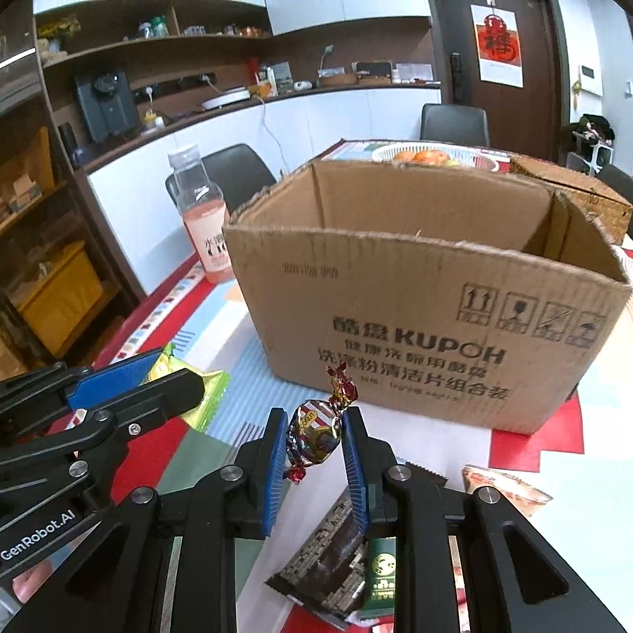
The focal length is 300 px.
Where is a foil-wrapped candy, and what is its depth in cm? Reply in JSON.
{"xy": [316, 433], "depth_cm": 10.2}
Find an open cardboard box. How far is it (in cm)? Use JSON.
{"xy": [432, 311], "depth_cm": 14.2}
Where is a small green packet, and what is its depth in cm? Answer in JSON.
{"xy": [381, 574], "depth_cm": 13.0}
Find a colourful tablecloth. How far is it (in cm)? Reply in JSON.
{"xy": [222, 341], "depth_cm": 32.2}
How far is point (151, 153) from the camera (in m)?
0.79
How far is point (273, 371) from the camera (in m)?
0.28
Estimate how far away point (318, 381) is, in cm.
24.1
